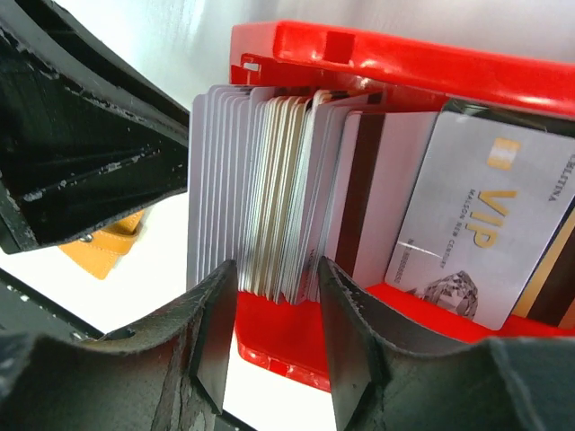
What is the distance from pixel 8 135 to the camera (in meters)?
0.104

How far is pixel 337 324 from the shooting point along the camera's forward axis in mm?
102

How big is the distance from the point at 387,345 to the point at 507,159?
105mm

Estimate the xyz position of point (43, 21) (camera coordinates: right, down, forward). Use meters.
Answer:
(-0.077, -0.062, 0.111)

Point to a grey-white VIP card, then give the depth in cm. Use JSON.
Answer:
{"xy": [475, 234], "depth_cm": 14.6}

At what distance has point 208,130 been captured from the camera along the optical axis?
0.430 feet

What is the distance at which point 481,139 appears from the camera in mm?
133

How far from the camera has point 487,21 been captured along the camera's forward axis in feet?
0.444

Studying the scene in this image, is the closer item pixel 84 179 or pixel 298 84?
pixel 84 179

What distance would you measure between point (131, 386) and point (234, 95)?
103mm

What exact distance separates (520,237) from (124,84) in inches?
6.53

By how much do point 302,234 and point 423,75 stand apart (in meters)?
0.072

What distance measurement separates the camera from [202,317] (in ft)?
0.288

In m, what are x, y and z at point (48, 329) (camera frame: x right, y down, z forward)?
(-0.225, 0.104, 0.329)

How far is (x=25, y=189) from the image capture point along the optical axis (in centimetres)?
10.8

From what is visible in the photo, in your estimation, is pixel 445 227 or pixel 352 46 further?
pixel 445 227

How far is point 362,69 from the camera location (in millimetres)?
86

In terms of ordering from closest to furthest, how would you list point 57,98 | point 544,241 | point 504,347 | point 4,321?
1. point 504,347
2. point 57,98
3. point 544,241
4. point 4,321
